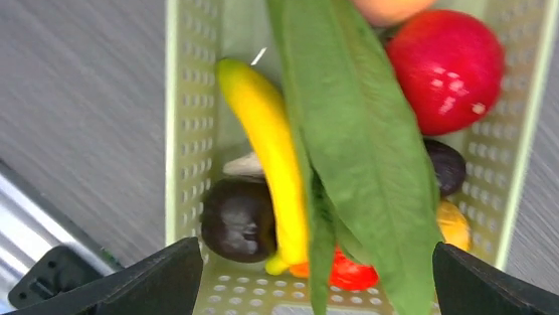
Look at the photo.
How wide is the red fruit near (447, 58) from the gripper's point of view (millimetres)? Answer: 61 mm
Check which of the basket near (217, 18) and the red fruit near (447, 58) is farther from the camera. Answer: the basket
